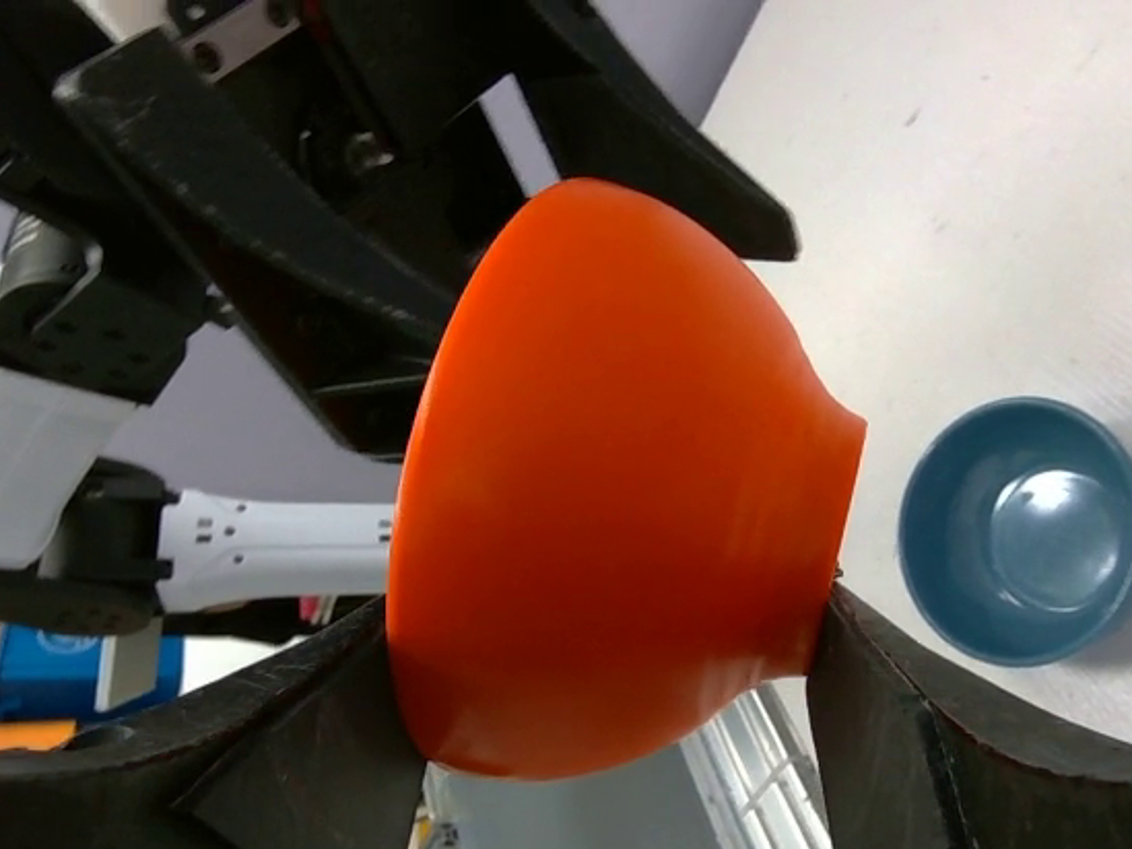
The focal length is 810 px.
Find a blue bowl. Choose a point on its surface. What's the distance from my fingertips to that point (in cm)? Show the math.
Where the fingertips would meet: at (624, 591), depth ≈ 14.9 cm
Blue bowl: at (1023, 524), depth ≈ 38.3 cm
Forward = object depth − fingertip depth = 38.3 − 14.9 = 23.4 cm
Right of the fingertips ≈ 18.1 cm
Down from the fingertips ≈ -0.2 cm
Distance = √(forward² + right² + down²) = √(23.4² + 18.1² + (-0.2)²) = 29.6 cm
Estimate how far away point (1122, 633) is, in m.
0.34
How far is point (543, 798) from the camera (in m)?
0.76
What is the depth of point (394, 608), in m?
0.11
